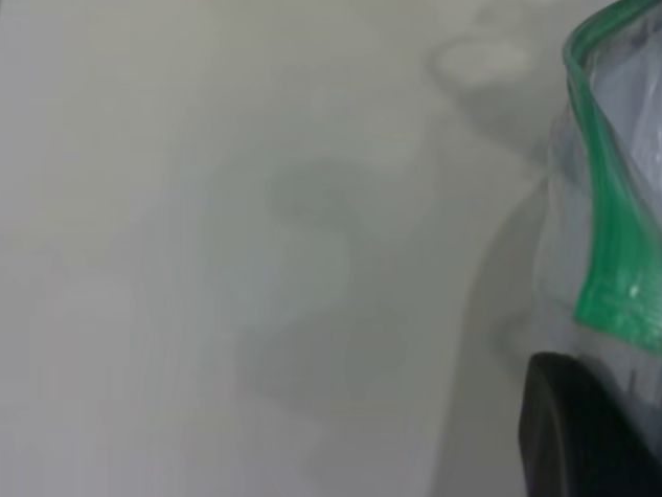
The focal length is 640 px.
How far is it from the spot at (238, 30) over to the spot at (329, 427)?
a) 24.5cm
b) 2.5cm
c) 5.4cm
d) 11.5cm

a

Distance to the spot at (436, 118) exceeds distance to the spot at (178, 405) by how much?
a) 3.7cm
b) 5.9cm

b

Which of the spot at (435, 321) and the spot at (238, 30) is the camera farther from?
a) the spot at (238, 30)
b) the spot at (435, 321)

a

